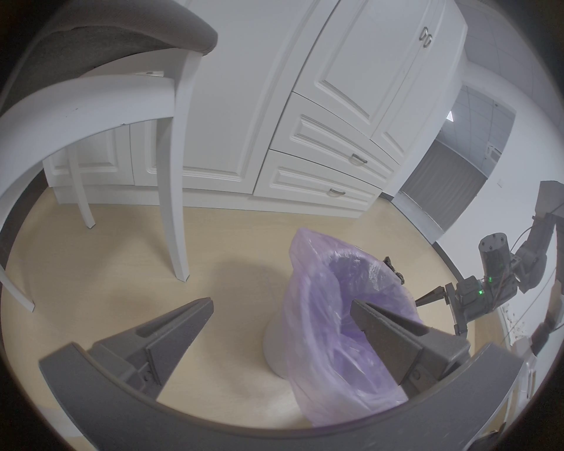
Q: Looking at this photo, would you say the spot at pixel <392, 242> is nearer to the camera than the spot at pixel <315, 175>?
A: no
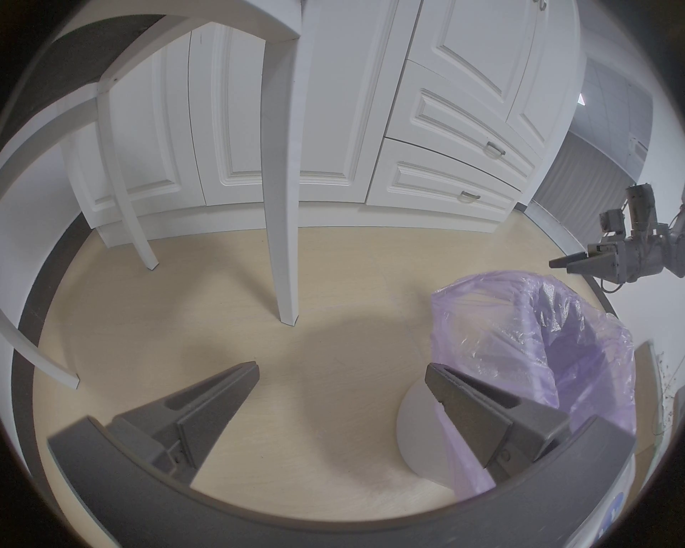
Q: Looking at this photo, would you say the spot at pixel <207, 323> is nearer to the camera than the spot at pixel <279, 178>?
A: no
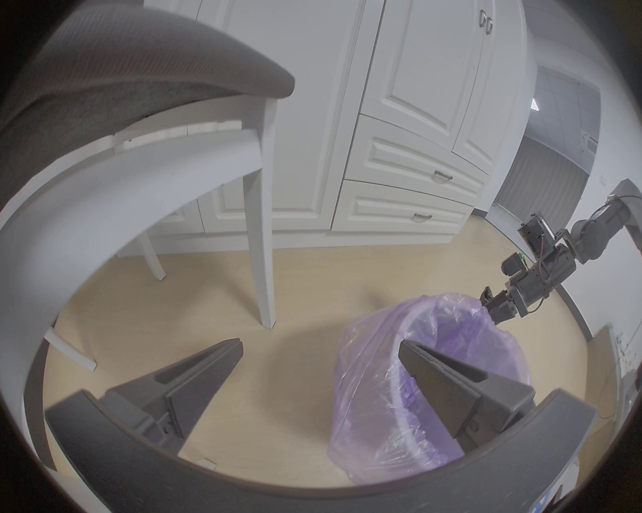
Q: Looking at this photo, would you say the spot at pixel <290, 379> is nearer to the camera than the spot at pixel <237, 315>?
A: yes
